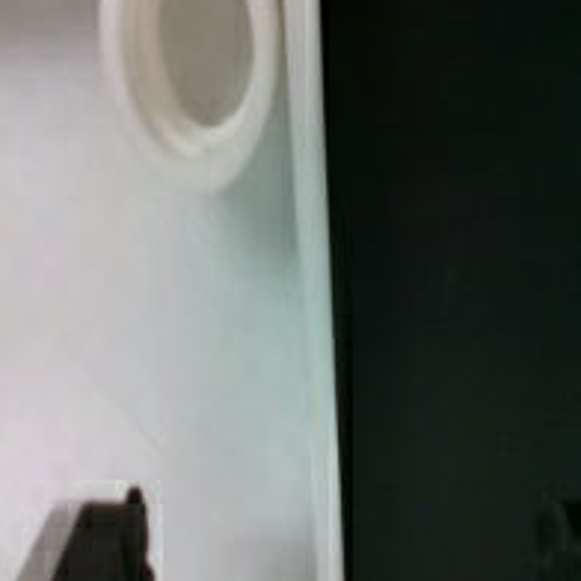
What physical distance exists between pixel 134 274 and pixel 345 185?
5.1 cm

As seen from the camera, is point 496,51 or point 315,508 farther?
point 315,508

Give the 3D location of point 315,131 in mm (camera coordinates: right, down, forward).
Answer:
(6, -20, 104)

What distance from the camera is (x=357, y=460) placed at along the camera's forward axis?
12.4 cm

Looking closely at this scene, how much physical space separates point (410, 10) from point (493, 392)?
5.9 cm

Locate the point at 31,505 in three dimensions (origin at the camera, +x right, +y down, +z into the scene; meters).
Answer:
(-0.069, 0.032, 0.128)

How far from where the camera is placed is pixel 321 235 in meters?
0.11

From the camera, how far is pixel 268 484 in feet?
0.40

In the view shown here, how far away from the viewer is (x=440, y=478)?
0.410ft

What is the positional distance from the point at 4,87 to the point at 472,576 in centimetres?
13.6

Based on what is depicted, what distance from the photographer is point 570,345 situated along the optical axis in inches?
4.55

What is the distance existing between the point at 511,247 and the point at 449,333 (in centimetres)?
1.9

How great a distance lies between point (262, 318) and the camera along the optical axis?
113mm

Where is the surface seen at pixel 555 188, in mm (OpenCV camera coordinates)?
(62, -13, 107)

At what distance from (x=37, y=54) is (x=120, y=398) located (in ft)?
0.16

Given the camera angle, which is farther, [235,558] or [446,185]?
[235,558]

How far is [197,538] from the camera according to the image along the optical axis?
0.13 metres

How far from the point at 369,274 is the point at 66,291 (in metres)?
0.07

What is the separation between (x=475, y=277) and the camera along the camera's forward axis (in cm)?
11.3

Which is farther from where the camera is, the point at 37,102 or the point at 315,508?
the point at 315,508

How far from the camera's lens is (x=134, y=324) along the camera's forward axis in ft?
0.38
